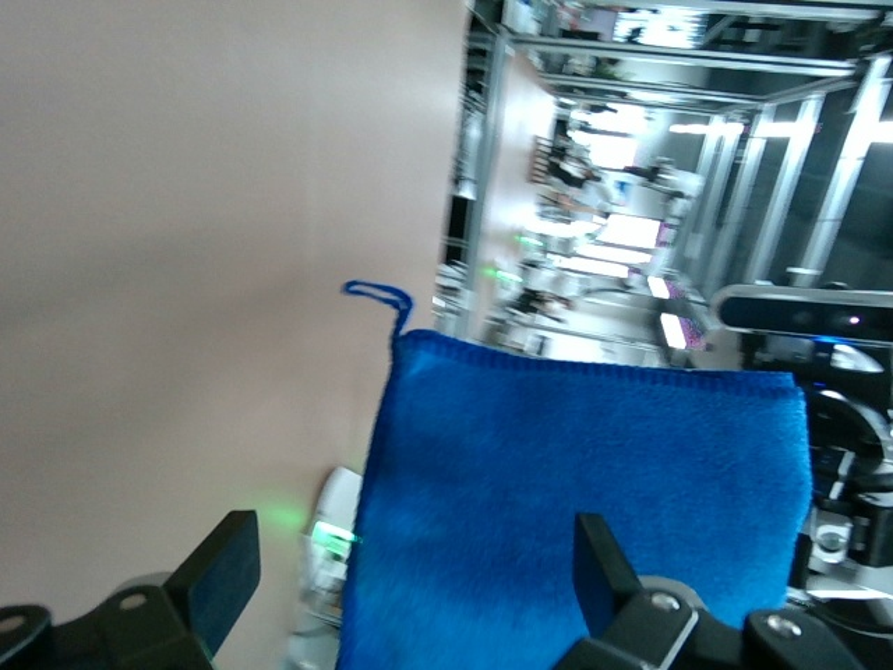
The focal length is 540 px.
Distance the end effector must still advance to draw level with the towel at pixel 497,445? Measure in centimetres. around 2.5 centimetres
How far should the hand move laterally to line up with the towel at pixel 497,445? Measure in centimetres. right: 2.6 centimetres
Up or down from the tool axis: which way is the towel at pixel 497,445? up
